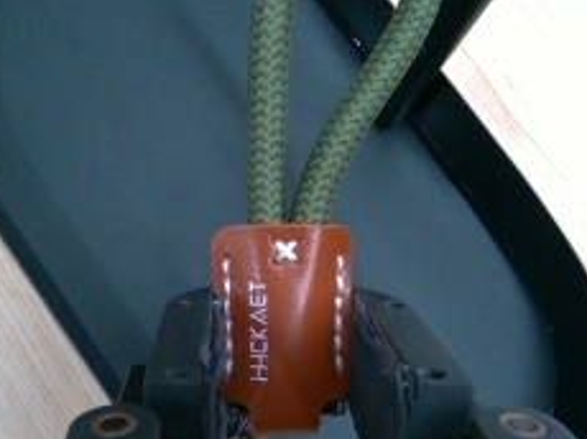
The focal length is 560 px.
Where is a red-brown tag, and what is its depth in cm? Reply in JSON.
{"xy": [284, 284], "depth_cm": 9.5}
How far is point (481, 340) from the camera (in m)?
0.209
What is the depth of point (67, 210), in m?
0.210
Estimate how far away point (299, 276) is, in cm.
9.4
